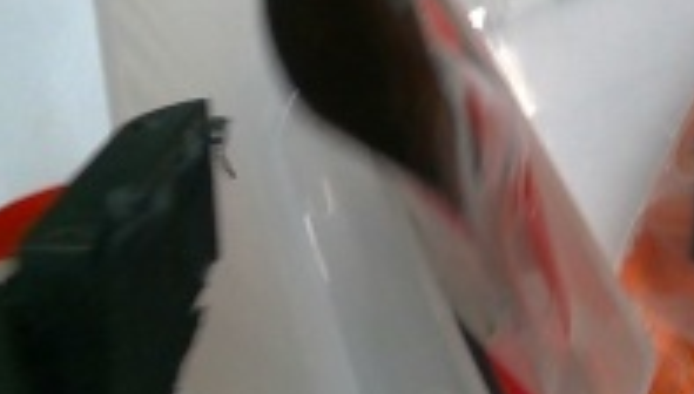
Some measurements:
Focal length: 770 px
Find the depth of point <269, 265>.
21.2 centimetres.

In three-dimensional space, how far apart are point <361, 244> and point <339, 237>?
0.6 centimetres.

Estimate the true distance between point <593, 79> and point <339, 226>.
8.5 centimetres.

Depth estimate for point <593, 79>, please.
21.7 centimetres.

